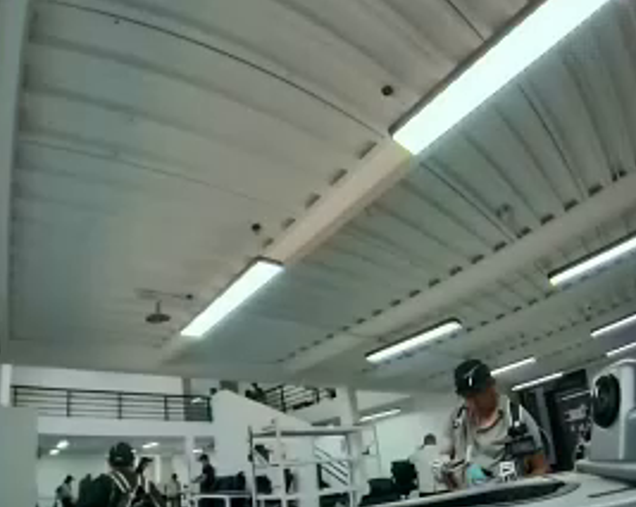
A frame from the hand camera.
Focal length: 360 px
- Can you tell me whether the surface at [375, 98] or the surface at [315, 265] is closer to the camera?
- The surface at [375, 98] is in front.
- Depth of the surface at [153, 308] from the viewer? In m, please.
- The camera is 3.04 meters from the surface at [153, 308].
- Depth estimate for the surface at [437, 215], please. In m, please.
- I'd say 2.94 meters.
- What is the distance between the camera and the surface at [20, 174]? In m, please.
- The depth is 1.54 meters.
